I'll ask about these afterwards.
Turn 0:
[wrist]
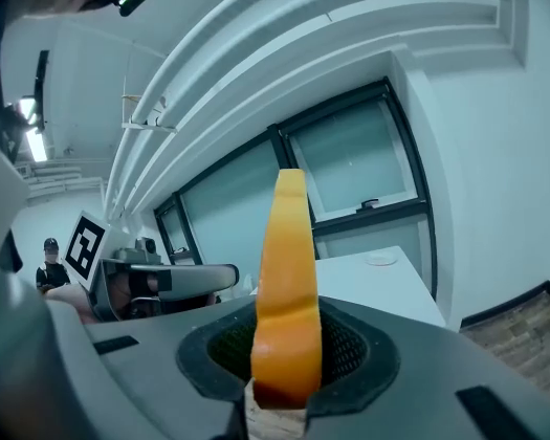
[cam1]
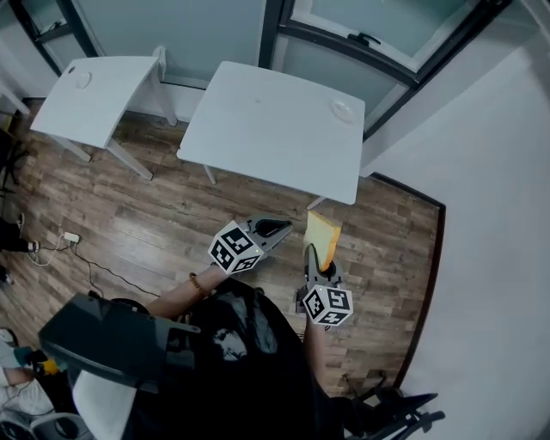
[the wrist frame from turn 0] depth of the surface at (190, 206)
The surface at (190, 206) lies at roughly 200.4 centimeters from the camera.
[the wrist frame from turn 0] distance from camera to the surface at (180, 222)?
The distance between the lens and the surface at (180, 222) is 204.1 centimeters.
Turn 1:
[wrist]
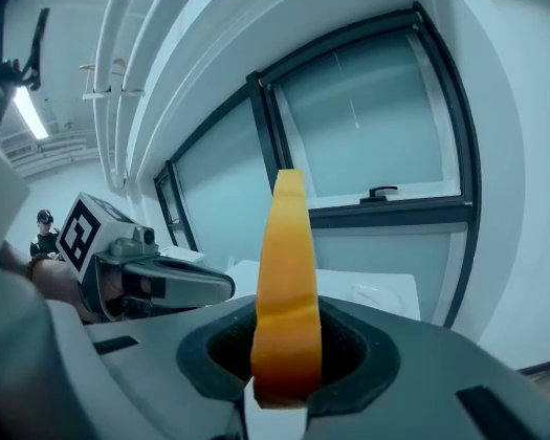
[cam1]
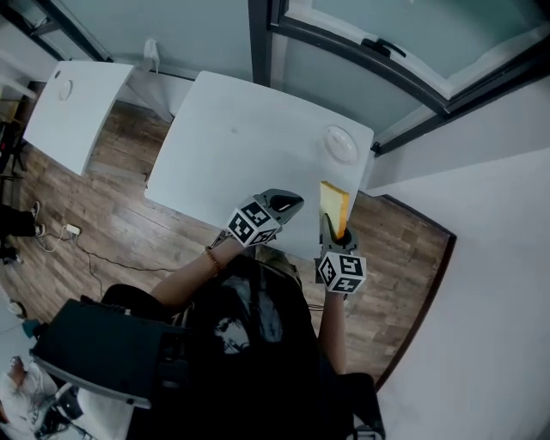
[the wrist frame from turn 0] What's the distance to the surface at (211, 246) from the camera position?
The depth of the surface at (211, 246) is 195.2 centimeters.
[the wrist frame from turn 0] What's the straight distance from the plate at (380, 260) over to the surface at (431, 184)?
The vector from the plate at (380, 260) to the surface at (431, 184) has a length of 56.0 centimeters.
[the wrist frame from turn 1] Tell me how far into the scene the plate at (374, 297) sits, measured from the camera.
The plate at (374, 297) lies at roughly 36.5 centimeters from the camera.
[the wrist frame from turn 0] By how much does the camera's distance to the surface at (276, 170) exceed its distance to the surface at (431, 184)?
The depth of the surface at (276, 170) exceeds that of the surface at (431, 184) by 63.9 centimeters.
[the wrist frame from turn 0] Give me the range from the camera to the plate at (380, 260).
From where the picture was taken, the plate at (380, 260) is about 65.9 centimeters away.
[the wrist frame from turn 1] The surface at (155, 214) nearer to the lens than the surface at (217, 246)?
No
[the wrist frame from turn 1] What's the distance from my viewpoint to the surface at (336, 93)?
The distance between the lens and the surface at (336, 93) is 58.2 centimeters.
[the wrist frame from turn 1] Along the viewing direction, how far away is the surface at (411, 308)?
In camera coordinates, the surface at (411, 308) has a depth of 28.6 centimeters.
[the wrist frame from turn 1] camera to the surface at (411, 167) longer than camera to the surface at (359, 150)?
No
